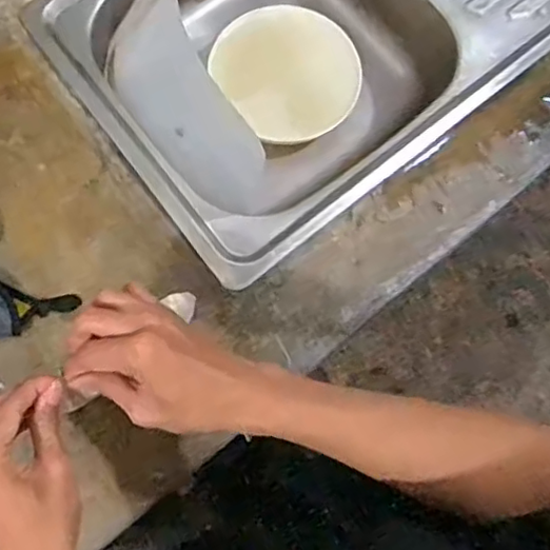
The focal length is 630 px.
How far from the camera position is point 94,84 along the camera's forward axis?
0.632 m

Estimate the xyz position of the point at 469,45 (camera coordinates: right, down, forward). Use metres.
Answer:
(0.215, -0.255, 0.694)

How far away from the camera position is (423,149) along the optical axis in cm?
65.4

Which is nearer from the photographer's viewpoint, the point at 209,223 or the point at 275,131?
the point at 209,223

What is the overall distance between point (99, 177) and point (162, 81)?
116mm

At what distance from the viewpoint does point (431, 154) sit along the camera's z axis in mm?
656

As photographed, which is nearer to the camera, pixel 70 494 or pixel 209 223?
pixel 70 494

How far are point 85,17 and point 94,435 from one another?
423mm

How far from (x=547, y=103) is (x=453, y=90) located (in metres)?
0.097

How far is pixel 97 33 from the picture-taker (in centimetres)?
64.5

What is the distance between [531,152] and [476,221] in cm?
10.6

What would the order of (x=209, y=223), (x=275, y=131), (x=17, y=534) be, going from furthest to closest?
1. (x=275, y=131)
2. (x=209, y=223)
3. (x=17, y=534)

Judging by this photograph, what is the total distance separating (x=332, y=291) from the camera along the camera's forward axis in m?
0.628

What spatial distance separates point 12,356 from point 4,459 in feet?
0.622

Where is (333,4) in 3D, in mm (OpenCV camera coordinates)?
(77, -348, 780)

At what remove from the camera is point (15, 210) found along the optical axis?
0.602 meters

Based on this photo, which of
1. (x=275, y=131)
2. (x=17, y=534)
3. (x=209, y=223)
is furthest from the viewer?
(x=275, y=131)

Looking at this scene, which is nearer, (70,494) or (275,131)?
(70,494)

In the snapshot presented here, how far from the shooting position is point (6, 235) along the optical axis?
23.51 inches

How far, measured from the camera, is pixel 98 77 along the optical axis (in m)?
0.636

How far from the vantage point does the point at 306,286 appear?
0.624 m

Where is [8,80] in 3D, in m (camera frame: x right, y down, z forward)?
(-0.283, -0.205, 0.623)

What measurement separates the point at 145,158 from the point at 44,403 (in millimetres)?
270
